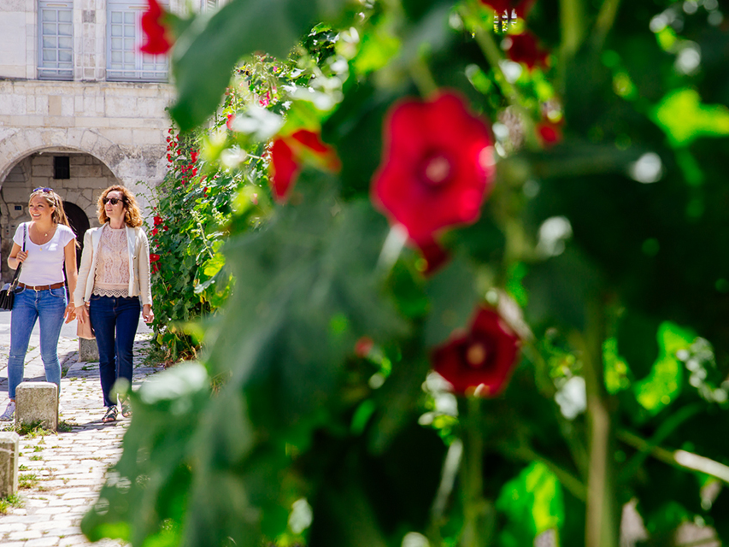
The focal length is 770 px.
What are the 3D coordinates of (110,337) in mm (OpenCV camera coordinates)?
(-1844, 463, 5595)

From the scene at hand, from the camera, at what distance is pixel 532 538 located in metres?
0.81

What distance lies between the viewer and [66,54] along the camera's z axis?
56.6 ft

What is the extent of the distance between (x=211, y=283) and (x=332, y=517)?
2.17m

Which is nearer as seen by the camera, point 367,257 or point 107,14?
point 367,257

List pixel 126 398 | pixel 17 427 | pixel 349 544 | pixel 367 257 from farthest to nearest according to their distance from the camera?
pixel 17 427 → pixel 126 398 → pixel 349 544 → pixel 367 257

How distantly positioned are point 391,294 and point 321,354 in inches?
4.5

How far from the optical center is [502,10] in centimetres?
71

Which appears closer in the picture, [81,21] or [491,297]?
[491,297]

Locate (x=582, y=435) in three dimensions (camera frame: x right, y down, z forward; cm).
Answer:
(21, 15, 72)

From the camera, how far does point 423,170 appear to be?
0.50m

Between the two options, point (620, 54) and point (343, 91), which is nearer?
point (620, 54)

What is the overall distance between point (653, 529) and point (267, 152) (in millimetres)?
1971

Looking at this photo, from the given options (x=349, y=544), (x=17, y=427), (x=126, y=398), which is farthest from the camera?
(x=17, y=427)

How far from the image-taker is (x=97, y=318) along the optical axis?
221 inches

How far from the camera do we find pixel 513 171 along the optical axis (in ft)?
1.55

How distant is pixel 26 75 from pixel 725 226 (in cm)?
1861

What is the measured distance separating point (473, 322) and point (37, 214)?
19.0 feet

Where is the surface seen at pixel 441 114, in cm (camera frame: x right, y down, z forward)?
(5, -10, 50)

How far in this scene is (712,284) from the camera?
21.6 inches

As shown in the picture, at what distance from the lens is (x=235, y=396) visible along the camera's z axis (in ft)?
1.61

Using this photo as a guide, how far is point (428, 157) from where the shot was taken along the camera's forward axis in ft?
1.67

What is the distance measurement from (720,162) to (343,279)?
288 millimetres
